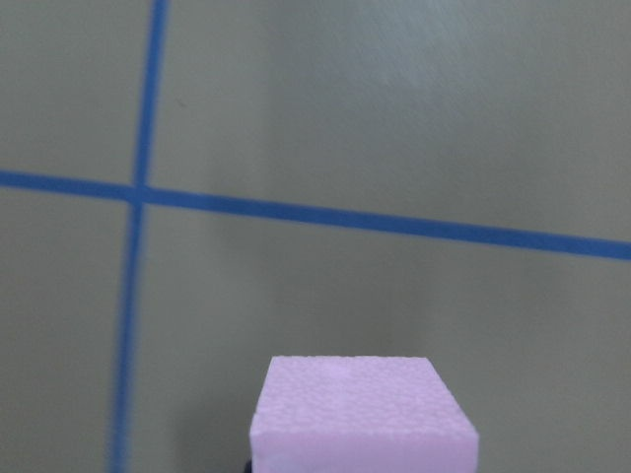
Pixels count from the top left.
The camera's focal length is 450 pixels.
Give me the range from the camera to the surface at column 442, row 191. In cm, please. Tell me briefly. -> Along the camera's viewing axis, the surface at column 442, row 191 is 26.0 cm out.
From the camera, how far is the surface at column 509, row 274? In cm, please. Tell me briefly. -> Measured from the camera, the surface at column 509, row 274 is 25.7 cm away.
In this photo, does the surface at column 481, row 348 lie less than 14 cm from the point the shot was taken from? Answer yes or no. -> No
